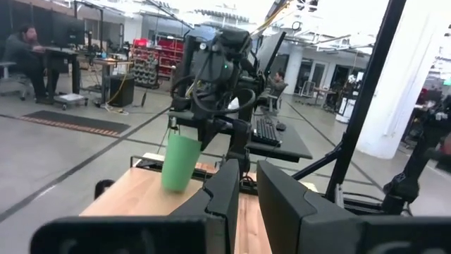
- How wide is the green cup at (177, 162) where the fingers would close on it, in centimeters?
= 7.1
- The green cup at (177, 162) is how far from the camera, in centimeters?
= 51.7
